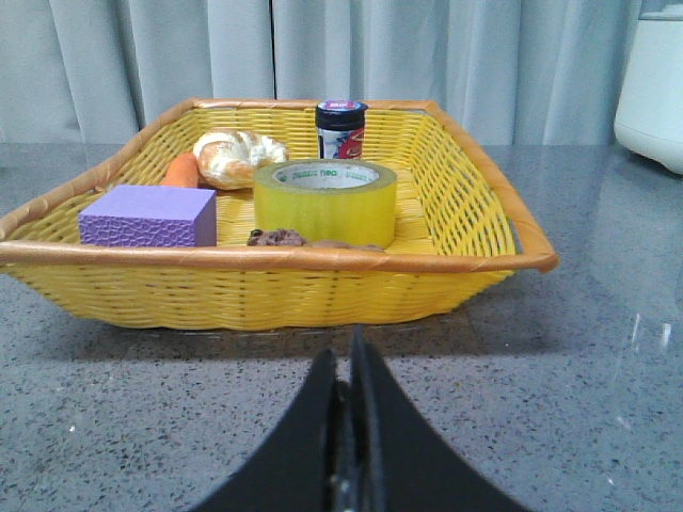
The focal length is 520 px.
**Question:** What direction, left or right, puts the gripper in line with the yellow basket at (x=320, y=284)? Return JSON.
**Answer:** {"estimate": "left"}

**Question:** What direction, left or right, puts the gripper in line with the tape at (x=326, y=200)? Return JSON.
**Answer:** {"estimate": "left"}

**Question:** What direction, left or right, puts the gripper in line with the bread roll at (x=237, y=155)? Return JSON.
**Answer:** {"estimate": "left"}

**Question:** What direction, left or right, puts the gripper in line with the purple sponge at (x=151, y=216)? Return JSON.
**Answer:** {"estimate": "left"}

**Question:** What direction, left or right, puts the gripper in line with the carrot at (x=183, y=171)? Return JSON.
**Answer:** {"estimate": "left"}

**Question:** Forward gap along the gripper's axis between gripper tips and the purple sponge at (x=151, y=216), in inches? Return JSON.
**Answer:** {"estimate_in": 6.7}

